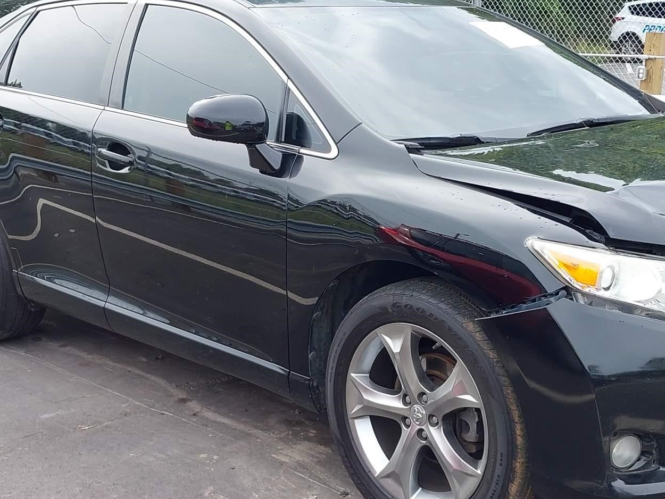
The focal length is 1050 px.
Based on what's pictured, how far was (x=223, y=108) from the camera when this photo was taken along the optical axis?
137 inches

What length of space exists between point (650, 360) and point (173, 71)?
7.42 ft

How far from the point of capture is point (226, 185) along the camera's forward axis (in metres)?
3.74

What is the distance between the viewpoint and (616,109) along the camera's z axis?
4115 mm

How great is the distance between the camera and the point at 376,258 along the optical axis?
3.23m

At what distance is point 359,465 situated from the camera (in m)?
3.37

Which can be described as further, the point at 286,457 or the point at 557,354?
the point at 286,457

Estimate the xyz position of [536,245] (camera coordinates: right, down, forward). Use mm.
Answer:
(563, -11, 2876)

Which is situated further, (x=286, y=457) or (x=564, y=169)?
(x=286, y=457)

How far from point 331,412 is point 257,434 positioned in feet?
2.52

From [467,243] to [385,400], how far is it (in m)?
0.59

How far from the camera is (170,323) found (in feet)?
13.5

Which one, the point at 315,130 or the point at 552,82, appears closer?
the point at 315,130

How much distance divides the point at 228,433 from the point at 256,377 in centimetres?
45

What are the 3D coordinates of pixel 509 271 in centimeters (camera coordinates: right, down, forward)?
(49, 6, 289)

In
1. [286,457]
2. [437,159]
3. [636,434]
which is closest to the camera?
[636,434]

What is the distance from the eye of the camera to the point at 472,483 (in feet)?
10.0

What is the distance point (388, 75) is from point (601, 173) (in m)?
0.98

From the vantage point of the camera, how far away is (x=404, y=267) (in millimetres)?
3267

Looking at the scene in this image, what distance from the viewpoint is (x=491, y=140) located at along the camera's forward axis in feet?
11.6

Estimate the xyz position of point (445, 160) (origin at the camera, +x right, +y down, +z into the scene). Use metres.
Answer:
(0.35, -0.28, 3.26)

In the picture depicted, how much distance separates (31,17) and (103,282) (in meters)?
1.49

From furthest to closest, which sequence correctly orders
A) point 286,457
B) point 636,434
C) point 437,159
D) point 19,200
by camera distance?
1. point 19,200
2. point 286,457
3. point 437,159
4. point 636,434
